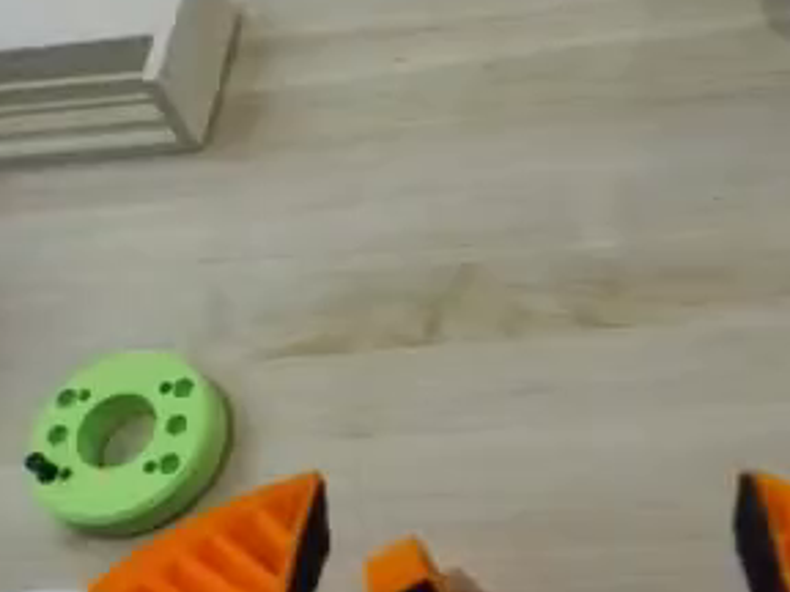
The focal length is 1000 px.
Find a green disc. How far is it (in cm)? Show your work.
Position in the image: (111, 497)
Edges: (56, 513), (196, 373)
Span in the image = sqrt((196 - 56)^2 + (513 - 373)^2) = 198 px
Physical span ≈ 8.5 cm
Depth = focal length * physical span / span in the image = 1000 * 8.5 / 198 = 42.9 cm
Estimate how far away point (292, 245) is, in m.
0.51
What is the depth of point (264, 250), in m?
0.51
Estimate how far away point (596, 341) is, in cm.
45.2
